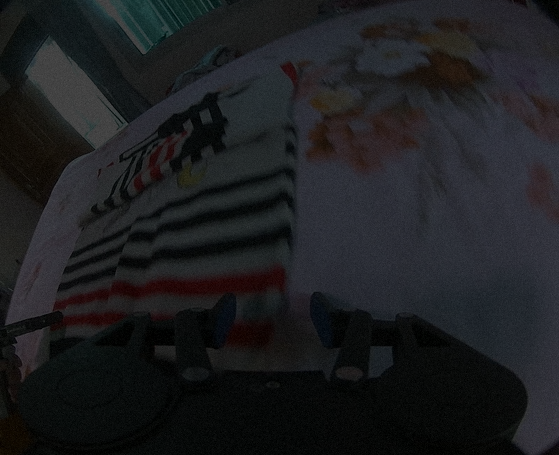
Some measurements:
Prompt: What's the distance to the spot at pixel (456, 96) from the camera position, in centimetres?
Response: approx. 19.6 cm

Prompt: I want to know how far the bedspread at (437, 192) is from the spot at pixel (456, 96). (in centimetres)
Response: approx. 14.3 cm

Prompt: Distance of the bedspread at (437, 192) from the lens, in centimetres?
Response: approx. 16.0 cm

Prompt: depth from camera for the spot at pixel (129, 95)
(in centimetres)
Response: approx. 164.8 cm

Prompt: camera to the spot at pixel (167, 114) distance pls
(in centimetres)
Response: approx. 55.0 cm

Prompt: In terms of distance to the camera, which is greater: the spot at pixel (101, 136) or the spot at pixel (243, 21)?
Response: the spot at pixel (101, 136)

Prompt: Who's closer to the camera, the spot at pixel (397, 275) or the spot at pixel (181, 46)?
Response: the spot at pixel (397, 275)

